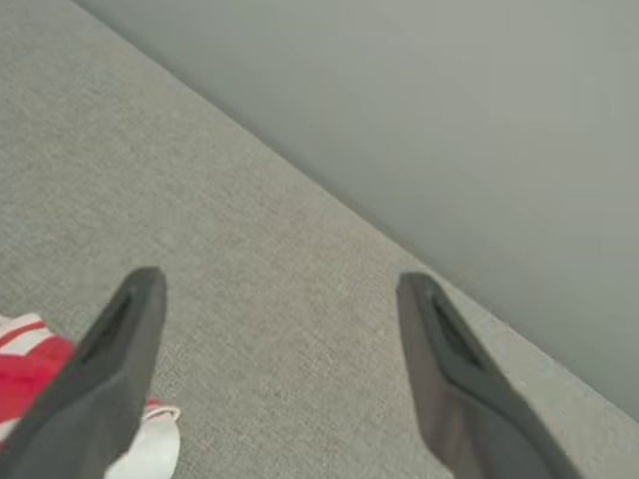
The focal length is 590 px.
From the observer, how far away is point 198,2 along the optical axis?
57.1 centimetres

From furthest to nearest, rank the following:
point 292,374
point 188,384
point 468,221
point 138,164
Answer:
1. point 468,221
2. point 138,164
3. point 292,374
4. point 188,384

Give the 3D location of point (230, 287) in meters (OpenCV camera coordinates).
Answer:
(-0.047, 0.025, 0.303)

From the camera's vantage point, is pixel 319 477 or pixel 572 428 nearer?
pixel 319 477

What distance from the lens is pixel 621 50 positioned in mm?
414

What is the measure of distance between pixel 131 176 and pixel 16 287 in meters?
0.091

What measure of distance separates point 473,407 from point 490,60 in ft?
1.409

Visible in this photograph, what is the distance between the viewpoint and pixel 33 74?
324mm

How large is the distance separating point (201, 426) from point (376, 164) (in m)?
0.377

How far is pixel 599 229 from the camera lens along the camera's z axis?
0.505 m

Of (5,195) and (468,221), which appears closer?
(5,195)

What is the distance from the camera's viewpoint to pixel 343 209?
1.280ft

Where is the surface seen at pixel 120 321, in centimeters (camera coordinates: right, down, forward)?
(-3.3, 1.4, 9.4)

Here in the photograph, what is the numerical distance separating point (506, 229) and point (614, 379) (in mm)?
191

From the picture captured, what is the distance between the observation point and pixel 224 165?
355 mm

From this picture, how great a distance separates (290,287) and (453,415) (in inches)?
9.53

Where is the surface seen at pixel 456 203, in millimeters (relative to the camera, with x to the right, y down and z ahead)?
(127, -33, 561)

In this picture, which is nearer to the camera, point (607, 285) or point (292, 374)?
point (292, 374)

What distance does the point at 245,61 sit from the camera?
58.5cm

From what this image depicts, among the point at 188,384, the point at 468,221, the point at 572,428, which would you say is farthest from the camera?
the point at 468,221

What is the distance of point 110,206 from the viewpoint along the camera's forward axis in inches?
11.66

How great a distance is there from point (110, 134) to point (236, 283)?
11.4 centimetres

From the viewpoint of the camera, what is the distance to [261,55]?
570 mm
